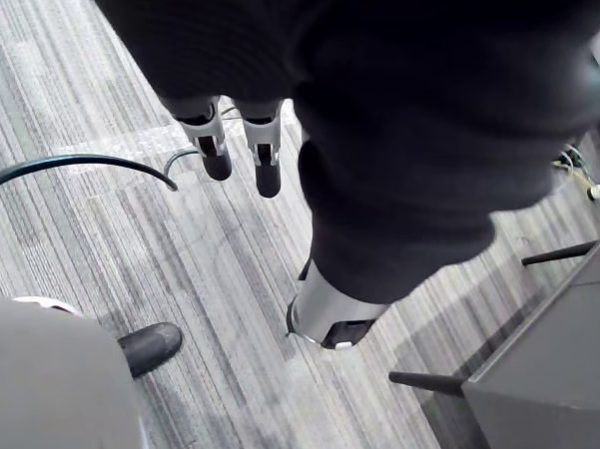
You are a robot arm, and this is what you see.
**Question:** Looking at this photo, what's the depth of the spot at (60,218)?
1) 57.2 centimetres
2) 30.0 centimetres
3) 109.1 centimetres
4) 208.1 centimetres
**Answer:** 1) 57.2 centimetres

**Question:** Is the spot at (575,426) less than 90 centimetres from the camera?
1) Yes
2) No
**Answer:** 1) Yes

**Question:** Is the spot at (172,232) in excess of 100 centimetres from the lens?
1) No
2) Yes
**Answer:** 1) No

**Question:** distance camera the spot at (495,250)
1) 52.7 centimetres
2) 98.7 centimetres
**Answer:** 2) 98.7 centimetres

**Question:** I want to know how far the spot at (236,340) is from the camera.
1) 60.7 centimetres
2) 268.1 centimetres
3) 127.6 centimetres
**Answer:** 1) 60.7 centimetres

**Question:** Please tell me the depth of the spot at (493,182) as seen from the camera.
1) 5.9 centimetres
2) 24.7 centimetres
3) 12.1 centimetres
4) 50.4 centimetres
**Answer:** 1) 5.9 centimetres

